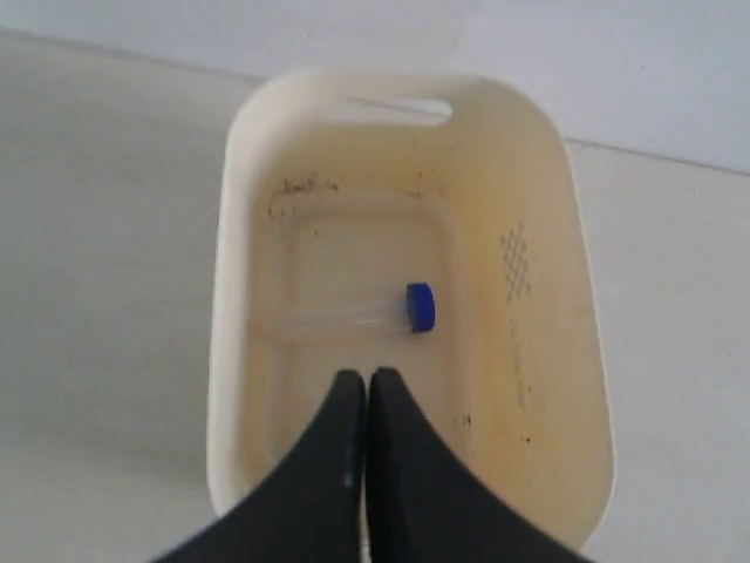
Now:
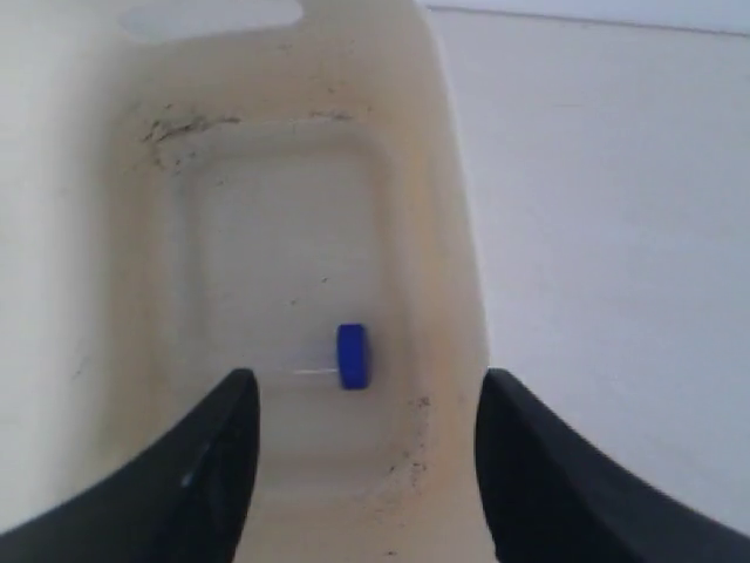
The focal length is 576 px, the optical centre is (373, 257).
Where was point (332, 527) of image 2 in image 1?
hidden
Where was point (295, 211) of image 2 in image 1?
[377, 261]
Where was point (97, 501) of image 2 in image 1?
on the gripper
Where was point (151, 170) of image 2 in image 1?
[265, 218]
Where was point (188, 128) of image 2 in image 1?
[296, 189]
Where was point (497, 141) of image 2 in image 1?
hidden
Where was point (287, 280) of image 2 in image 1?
[370, 314]
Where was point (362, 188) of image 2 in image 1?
[428, 247]
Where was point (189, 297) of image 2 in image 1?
[288, 323]
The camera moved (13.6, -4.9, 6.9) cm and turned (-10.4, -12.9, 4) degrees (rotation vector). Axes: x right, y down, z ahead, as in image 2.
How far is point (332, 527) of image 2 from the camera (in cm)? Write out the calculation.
Same point in image 1: hidden, so can't triangulate
Depth ≈ 30.5 cm
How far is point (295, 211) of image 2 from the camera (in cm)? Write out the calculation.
Same point in image 1: (377, 261)
Lens distortion: small
Corrected for the turn = (377, 261) rotated by (10.4, 12.9, -4) degrees = (507, 149)
Disparity in x = 507 − 295 = 212 px
Pixels from centre = 507 − 373 = 134 px
Depth = (focal length × move right − pixels from centre × move ahead) ÷ disparity = (576 × 13.6 − 134 × 6.9) ÷ 212 = (7833.6 − 924.6) ÷ 212 = 6909 ÷ 212 = 32.6 cm
